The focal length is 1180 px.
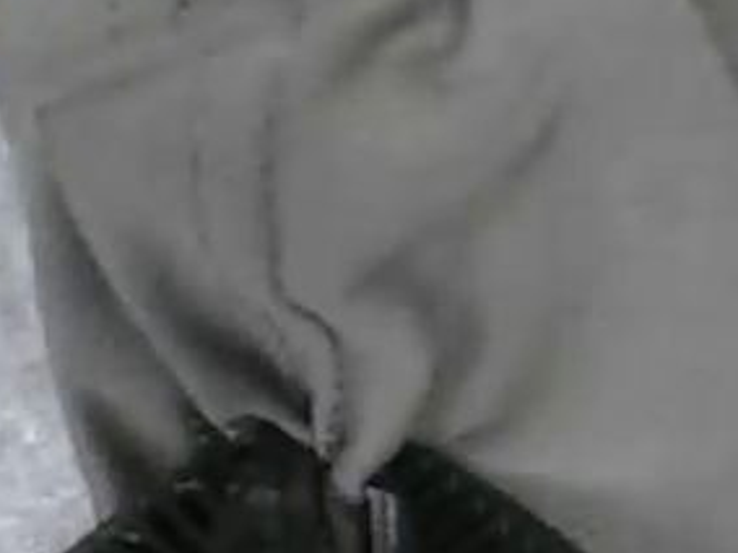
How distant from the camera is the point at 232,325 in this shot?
106mm

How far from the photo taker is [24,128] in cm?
9.9

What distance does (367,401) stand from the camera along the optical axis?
0.108 m

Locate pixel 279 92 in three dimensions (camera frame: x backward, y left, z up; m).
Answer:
(-0.097, 0.007, 0.015)

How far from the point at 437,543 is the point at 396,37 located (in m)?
0.046

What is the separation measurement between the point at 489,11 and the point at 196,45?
2.4 cm

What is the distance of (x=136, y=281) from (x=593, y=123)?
0.138 feet

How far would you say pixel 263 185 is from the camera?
0.100m

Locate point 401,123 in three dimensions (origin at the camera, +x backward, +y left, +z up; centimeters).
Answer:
(-9.8, -0.3, 1.3)

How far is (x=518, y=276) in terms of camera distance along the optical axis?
107 mm

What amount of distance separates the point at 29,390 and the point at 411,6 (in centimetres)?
5.2

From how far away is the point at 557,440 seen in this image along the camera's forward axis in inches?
4.46

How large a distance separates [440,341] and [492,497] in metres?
0.016

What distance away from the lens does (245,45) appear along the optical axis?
0.096m

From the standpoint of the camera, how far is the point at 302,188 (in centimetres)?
10.0

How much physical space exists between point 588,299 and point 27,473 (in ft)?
0.192

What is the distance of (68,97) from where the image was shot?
0.323 feet

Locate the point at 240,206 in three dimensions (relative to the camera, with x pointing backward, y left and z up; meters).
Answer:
(-0.101, 0.011, 0.006)
